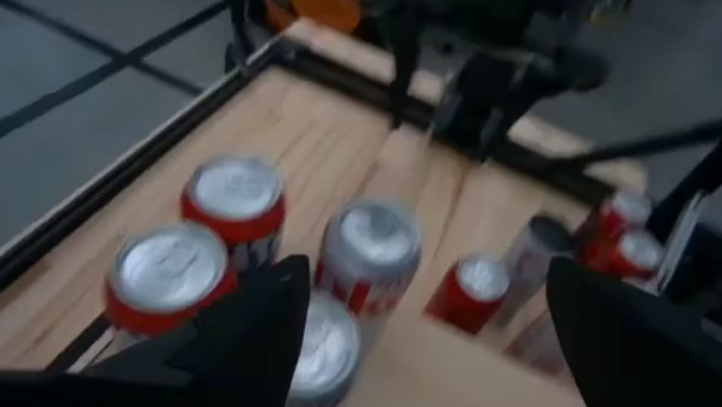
### If the silver-topped can at (171, 275) were nudged slightly to the left from the camera's view, would the silver-topped can at (171, 275) and the silver Diet Coke can at (372, 247) end up closer together or further apart?
A: closer together
B: further apart
B

### To switch this shot from landscape to portrait, suppose you rotate it a quarter turn to the left, counterclockwise. Would the silver Diet Coke can at (372, 247) then sit above or below the silver-topped can at (171, 275)?
A: above
B: below
A

